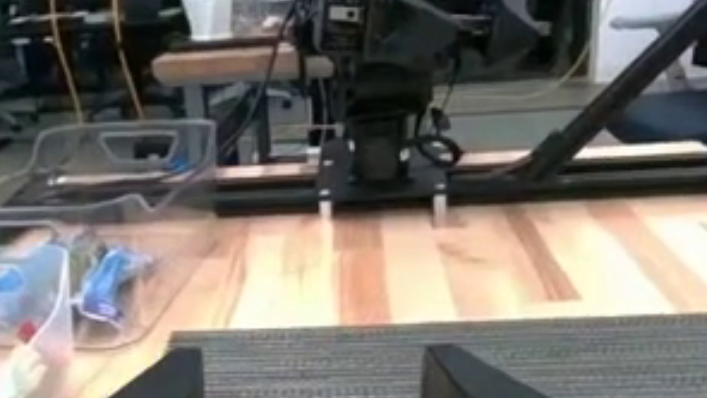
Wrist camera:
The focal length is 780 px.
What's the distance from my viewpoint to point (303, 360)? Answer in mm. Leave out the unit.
486
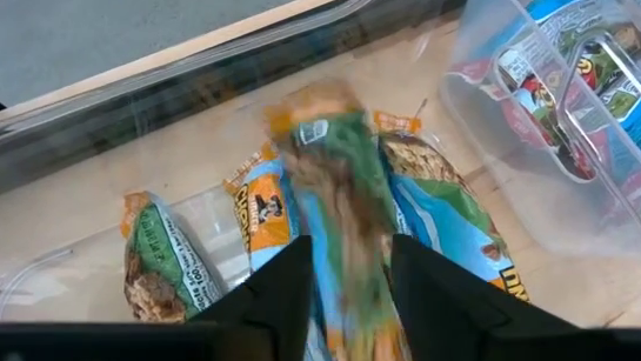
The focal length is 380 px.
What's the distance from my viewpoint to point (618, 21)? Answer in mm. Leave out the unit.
197
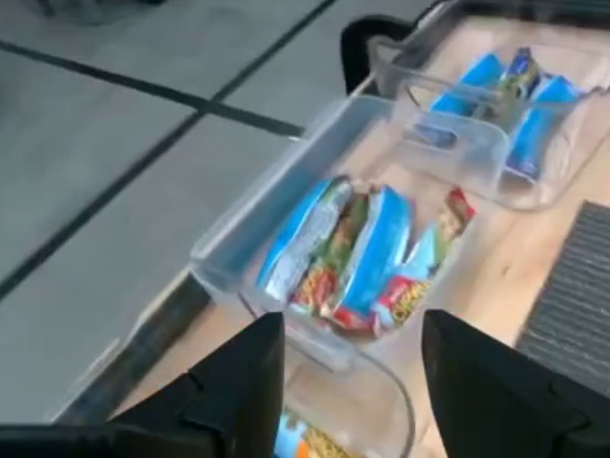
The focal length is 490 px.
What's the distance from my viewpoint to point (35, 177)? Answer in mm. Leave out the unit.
2165
